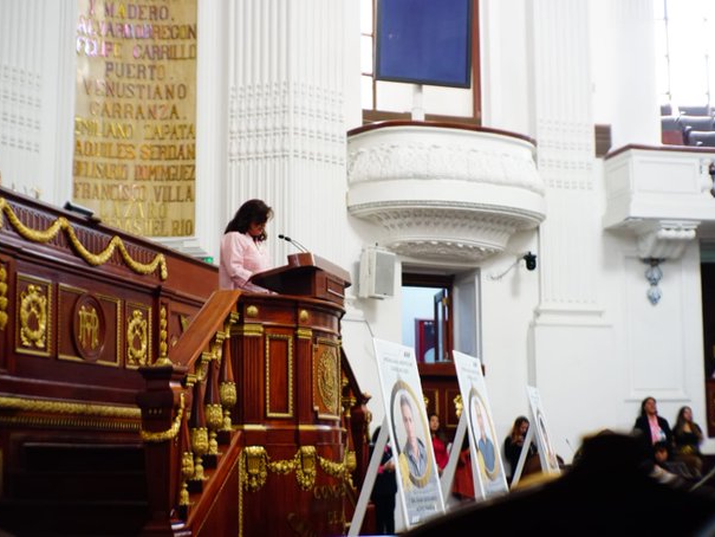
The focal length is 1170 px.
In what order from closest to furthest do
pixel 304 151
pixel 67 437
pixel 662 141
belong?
pixel 67 437, pixel 304 151, pixel 662 141

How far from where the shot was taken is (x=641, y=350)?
14345mm

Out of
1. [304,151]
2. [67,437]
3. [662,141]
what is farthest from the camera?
[662,141]

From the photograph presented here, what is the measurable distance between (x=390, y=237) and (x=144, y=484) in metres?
7.75

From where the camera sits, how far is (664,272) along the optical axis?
14.5 metres

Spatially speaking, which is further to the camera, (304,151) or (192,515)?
(304,151)

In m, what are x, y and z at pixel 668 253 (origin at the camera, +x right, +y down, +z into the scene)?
(3.82, -0.18, 14.37)

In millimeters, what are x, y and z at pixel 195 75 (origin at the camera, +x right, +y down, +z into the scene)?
(-1792, -2139, 12981)

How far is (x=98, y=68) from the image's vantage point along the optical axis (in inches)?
498

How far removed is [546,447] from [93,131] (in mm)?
6196

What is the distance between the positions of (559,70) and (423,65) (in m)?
1.99

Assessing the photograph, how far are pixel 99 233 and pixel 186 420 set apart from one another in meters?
2.33

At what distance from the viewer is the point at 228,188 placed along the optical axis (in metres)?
12.7

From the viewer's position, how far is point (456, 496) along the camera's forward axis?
39.7ft

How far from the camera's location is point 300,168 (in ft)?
42.1

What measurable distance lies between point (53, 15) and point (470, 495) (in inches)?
257

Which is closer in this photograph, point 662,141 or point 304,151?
point 304,151

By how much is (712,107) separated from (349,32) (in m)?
5.78

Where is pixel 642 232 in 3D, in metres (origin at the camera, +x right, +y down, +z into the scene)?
(3.47, -0.44, 14.24)

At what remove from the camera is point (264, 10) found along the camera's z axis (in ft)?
43.0

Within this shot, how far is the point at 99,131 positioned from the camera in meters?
12.6

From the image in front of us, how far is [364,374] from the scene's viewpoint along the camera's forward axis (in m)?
12.8

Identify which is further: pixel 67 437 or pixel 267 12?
pixel 267 12
